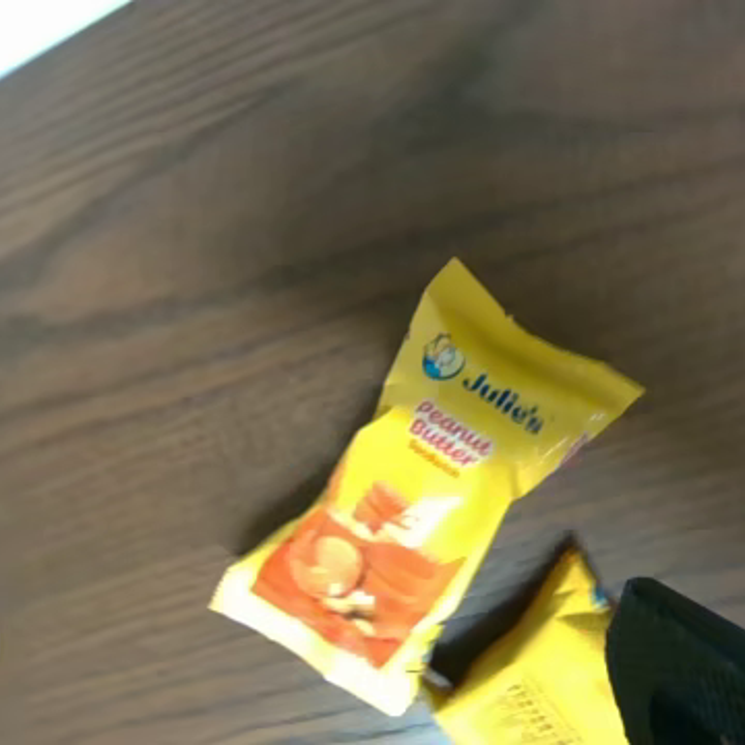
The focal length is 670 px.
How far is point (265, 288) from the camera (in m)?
0.237
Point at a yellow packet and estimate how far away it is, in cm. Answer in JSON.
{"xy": [346, 588], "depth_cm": 19.1}
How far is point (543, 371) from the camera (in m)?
0.185
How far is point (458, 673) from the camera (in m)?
0.205
